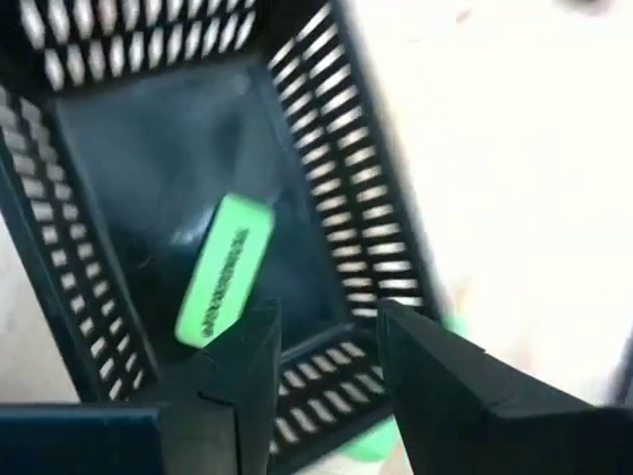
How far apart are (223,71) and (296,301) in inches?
3.93

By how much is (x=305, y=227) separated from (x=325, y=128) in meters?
0.045

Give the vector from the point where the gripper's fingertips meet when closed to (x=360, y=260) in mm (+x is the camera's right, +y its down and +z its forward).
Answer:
(14, -11, 61)

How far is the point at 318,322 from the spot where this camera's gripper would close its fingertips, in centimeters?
8.0

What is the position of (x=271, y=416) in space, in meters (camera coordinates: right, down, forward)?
(-0.009, 0.037, 0.087)

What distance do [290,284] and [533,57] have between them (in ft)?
0.603

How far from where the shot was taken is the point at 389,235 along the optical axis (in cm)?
15.3

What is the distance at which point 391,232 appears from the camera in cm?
15.2

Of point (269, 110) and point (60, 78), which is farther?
point (269, 110)

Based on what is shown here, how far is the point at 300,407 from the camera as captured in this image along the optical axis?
14.9 cm

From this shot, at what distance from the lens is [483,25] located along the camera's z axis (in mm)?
226

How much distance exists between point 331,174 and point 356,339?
0.224 ft

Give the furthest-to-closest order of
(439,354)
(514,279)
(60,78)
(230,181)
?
(514,279)
(230,181)
(60,78)
(439,354)

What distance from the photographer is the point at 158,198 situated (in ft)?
0.532

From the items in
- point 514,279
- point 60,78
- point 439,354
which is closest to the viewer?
point 439,354

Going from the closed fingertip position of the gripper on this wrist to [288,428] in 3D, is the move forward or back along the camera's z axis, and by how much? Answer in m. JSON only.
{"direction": "forward", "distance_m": 0.030}

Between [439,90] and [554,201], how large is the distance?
9.3 centimetres

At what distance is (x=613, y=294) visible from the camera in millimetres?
261

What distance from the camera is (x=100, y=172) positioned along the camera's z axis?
0.154 m

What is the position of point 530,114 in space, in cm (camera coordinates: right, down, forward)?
(11.6, -6.7, 23.8)

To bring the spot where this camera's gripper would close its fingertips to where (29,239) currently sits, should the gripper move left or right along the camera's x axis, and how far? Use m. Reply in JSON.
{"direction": "left", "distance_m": 0.076}

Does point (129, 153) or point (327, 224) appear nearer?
point (129, 153)

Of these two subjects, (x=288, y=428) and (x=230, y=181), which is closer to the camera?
(x=288, y=428)

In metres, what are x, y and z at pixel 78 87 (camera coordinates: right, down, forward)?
(-0.086, -0.054, 0.148)

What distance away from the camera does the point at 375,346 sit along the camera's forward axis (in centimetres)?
16.9

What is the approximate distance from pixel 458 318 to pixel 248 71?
15.4 centimetres

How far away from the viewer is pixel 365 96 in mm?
138
